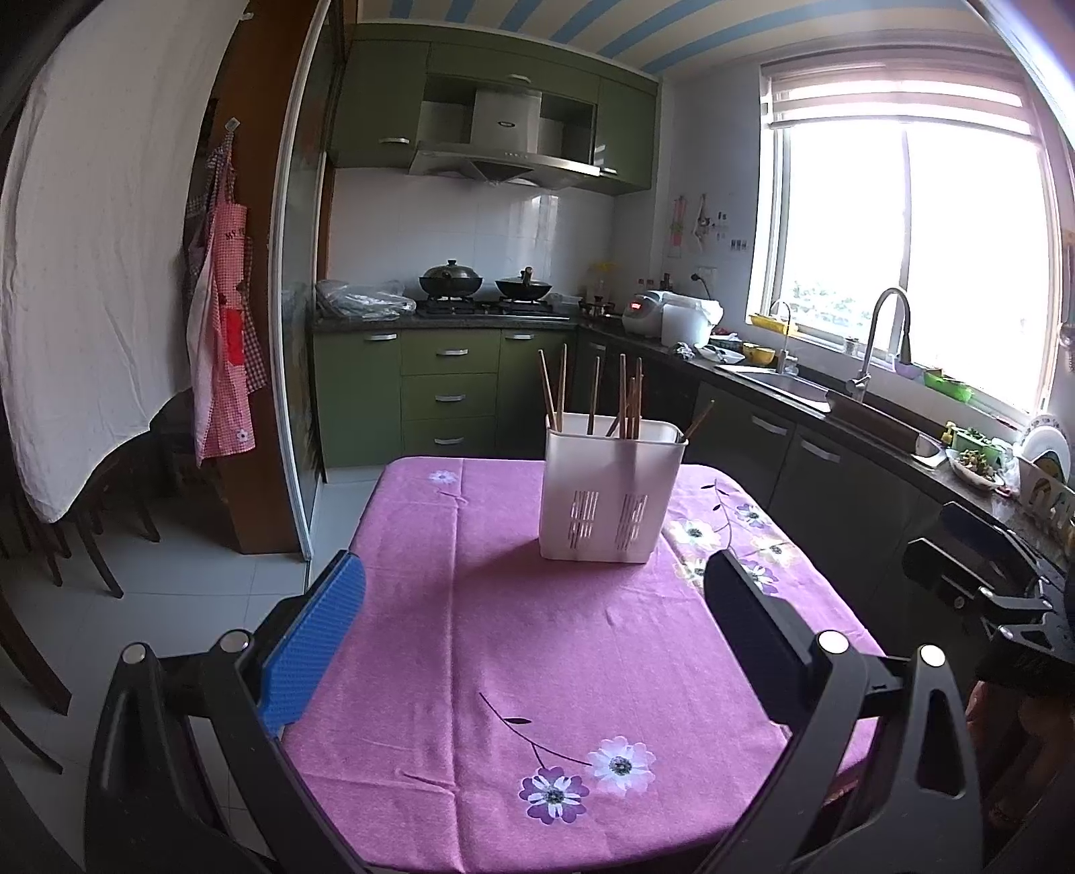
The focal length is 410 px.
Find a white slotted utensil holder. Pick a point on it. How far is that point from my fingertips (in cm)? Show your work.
Where the fingertips would meet: pixel (532, 548), depth ≈ 13.1 cm
White slotted utensil holder: pixel (609, 493), depth ≈ 42.5 cm
Ahead = object depth − fingertip depth = 42.5 − 13.1 = 29.4 cm
Right of the fingertips ≈ 8.0 cm
Down from the fingertips ≈ 2.0 cm
Straight-line distance = √(ahead² + right² + down²) = √(29.4² + 8.0² + 2.0²) = 30.5 cm
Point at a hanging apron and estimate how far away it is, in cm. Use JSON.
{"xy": [225, 349], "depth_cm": 94.5}
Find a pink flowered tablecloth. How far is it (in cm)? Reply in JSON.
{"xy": [539, 659], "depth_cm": 33.1}
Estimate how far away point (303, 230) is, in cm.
135.9
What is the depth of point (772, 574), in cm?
44.9
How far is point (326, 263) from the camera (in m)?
1.913
